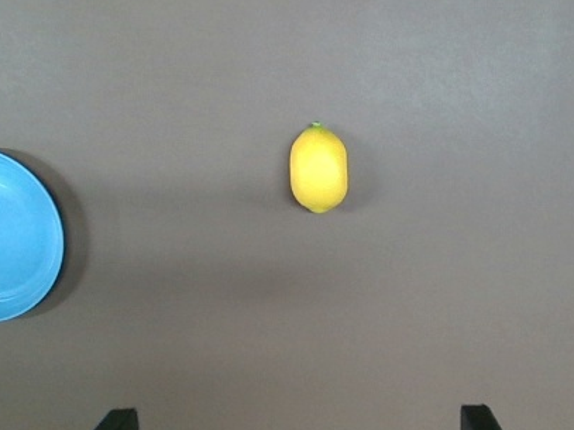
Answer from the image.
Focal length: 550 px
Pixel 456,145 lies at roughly 0.58 m from the camera.
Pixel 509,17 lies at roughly 0.55 m from the camera.
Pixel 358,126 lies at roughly 0.59 m from the camera.
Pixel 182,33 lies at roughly 0.59 m from the camera.
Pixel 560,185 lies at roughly 0.57 m from the camera.
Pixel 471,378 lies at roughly 0.62 m from the camera.
